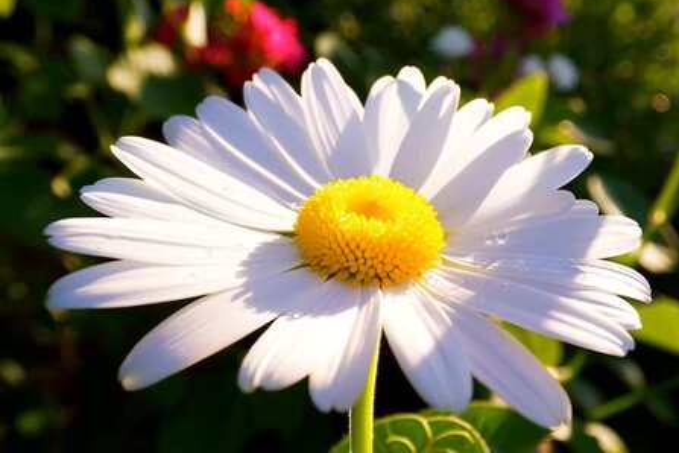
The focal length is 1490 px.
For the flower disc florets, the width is 1.8cm.
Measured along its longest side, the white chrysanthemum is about 7.1cm.
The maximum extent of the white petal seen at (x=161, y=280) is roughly 2.7cm.
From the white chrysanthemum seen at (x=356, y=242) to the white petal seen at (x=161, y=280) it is 2.8cm.
